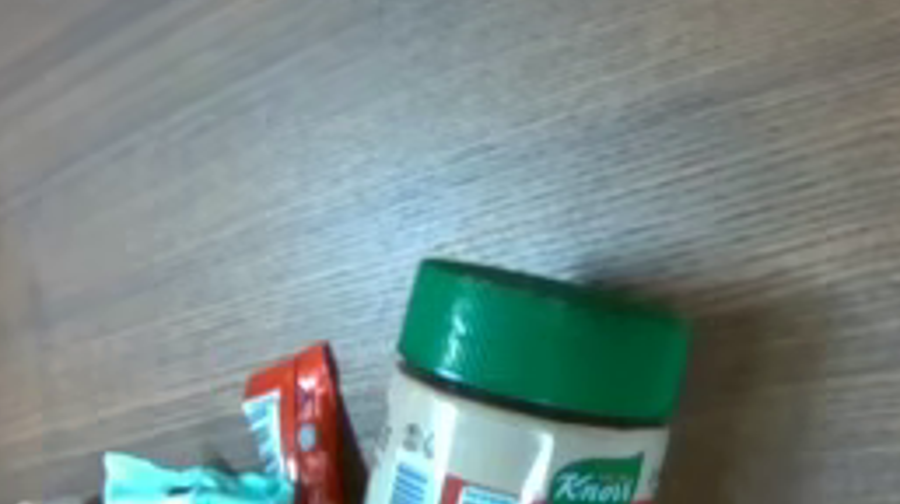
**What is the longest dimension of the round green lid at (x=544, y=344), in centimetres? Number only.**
6.3

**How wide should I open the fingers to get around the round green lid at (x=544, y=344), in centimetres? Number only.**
2.6

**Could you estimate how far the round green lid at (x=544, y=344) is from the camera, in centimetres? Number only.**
23.9

